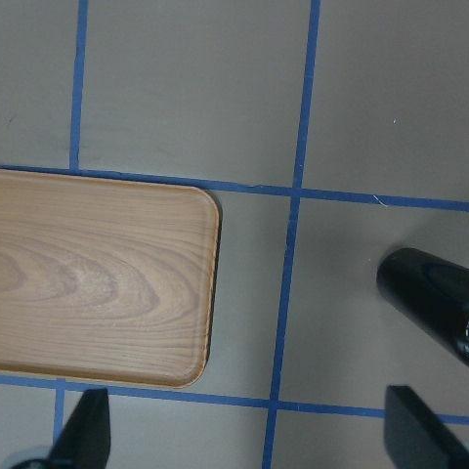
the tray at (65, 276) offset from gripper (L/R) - Left by 6.8 in
